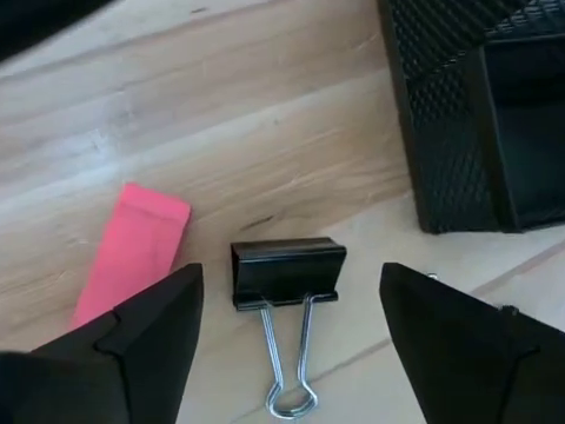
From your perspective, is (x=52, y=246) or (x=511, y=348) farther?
(x=52, y=246)

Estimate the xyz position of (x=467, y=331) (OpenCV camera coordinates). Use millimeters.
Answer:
(34, 22, 71)

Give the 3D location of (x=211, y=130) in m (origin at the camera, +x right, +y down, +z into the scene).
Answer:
(-0.023, -0.026, 0.119)

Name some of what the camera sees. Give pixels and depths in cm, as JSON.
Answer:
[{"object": "black binder clip", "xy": [287, 273], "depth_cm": 11.2}, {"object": "pink eraser", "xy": [134, 250], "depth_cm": 10.9}]

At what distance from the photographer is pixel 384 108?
138mm

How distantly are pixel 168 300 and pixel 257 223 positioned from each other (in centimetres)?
4.9

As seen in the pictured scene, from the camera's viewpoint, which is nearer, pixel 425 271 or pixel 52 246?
pixel 52 246

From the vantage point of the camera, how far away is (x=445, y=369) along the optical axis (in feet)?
0.26

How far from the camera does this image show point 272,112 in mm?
126

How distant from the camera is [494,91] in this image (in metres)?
0.15

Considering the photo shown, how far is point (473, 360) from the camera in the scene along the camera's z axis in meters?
0.07

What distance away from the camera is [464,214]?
0.386 ft

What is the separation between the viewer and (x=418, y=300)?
8.7cm

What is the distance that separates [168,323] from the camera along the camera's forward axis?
0.249ft

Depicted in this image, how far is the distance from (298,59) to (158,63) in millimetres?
46

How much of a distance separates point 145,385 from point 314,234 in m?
0.07

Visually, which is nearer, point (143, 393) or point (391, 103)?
point (143, 393)
